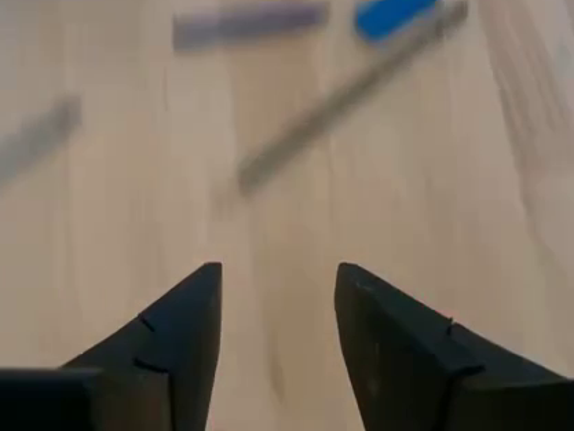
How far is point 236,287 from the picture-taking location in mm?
229

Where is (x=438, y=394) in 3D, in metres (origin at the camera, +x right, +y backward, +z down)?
(0.021, -0.064, 0.025)

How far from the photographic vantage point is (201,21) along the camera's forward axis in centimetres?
25.3

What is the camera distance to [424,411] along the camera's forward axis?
67mm

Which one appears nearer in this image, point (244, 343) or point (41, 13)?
point (244, 343)

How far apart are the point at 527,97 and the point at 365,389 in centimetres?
22.1

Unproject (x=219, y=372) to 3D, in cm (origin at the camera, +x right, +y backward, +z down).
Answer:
(-3.4, -22.2, 7.9)

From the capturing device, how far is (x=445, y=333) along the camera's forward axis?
73mm

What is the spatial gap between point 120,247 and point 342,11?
7.12 inches

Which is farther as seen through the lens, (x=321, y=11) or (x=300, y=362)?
(x=321, y=11)

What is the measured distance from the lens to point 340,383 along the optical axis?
0.734 ft

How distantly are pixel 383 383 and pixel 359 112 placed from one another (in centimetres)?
18.8

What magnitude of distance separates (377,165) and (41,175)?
0.18 metres

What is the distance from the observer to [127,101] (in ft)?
0.80

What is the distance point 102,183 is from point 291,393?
14.7 cm

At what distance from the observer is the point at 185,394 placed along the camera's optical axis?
0.07 metres

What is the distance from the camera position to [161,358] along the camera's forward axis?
61mm

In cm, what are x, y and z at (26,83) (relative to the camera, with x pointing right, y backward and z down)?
(-15.1, -24.3, -7.7)

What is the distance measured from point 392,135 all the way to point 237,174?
86 mm

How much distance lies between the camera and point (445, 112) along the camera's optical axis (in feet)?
0.81

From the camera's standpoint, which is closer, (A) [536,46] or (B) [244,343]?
(B) [244,343]
